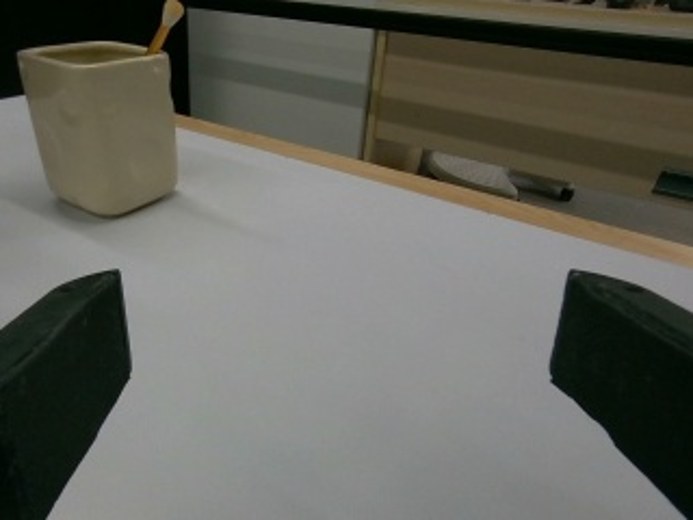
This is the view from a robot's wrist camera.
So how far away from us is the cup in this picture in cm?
About 29.1 cm.

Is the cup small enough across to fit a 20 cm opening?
Yes

